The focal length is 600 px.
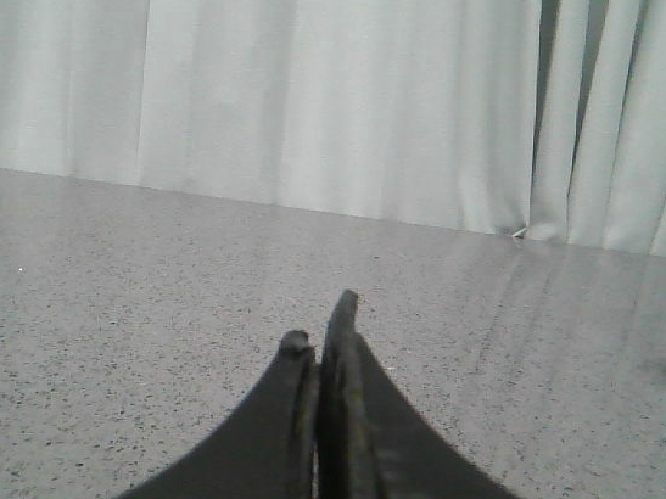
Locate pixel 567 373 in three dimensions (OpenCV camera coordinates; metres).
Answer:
(0.164, 0.086, 0.422)

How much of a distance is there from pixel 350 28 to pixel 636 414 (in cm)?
54.7

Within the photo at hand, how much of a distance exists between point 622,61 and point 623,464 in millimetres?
604

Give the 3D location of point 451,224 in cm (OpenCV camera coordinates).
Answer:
(16.1, -3.4, 81.5)

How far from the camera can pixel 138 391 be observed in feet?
1.051

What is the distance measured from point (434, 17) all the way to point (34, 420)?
63.7 cm

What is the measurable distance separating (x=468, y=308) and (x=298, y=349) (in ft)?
1.403

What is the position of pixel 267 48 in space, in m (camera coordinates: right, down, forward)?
(-0.082, -0.251, 0.739)

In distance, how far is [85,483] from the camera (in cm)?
24.9

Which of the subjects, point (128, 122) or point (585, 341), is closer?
point (585, 341)

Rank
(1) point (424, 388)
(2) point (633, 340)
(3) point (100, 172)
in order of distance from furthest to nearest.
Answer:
(3) point (100, 172)
(2) point (633, 340)
(1) point (424, 388)

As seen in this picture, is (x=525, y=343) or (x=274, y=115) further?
(x=274, y=115)

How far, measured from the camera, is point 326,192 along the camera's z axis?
799mm

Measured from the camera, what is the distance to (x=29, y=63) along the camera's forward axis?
726 mm

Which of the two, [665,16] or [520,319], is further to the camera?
[665,16]

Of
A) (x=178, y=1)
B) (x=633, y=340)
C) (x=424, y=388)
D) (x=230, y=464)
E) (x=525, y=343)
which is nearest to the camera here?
(x=230, y=464)

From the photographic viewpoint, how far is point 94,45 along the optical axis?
722 millimetres

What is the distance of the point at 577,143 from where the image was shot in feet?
2.610

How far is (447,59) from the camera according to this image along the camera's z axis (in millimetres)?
747

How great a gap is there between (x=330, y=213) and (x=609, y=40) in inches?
16.21

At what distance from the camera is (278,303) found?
468mm

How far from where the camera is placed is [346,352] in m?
0.108

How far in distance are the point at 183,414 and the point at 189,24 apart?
557mm
